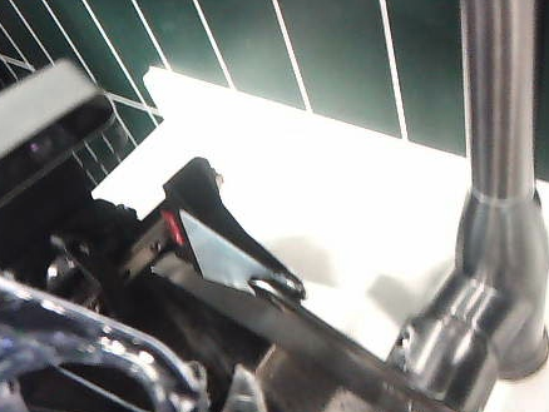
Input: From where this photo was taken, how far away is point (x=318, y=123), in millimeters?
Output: 405 millimeters
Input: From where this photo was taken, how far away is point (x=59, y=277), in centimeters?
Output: 24.5 centimeters
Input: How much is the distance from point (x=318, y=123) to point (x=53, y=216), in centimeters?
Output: 21.1 centimeters
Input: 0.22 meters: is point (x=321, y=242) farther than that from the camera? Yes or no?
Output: yes
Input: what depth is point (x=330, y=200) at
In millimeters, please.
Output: 426 millimeters
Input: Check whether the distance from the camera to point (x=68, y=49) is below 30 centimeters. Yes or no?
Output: no
